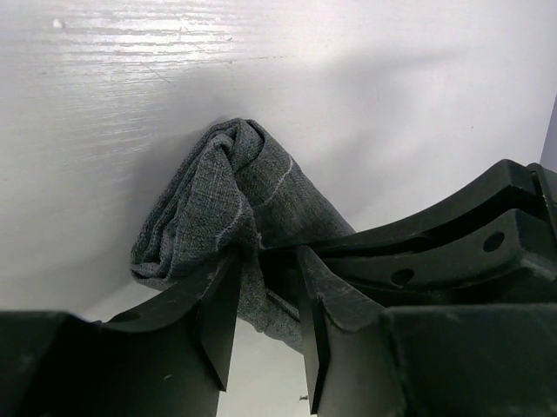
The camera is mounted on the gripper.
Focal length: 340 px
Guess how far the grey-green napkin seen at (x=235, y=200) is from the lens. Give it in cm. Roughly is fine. 13 centimetres
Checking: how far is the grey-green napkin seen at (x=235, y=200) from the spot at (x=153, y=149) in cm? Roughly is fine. 4 centimetres
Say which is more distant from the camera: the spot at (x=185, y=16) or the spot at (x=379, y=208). the spot at (x=379, y=208)
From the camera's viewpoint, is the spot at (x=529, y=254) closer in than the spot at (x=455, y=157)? yes
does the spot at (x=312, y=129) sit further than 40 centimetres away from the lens no
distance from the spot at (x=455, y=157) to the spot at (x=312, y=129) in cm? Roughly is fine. 20 centimetres
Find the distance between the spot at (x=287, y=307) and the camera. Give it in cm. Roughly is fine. 17 centimetres
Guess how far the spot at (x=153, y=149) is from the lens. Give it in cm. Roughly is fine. 14 centimetres
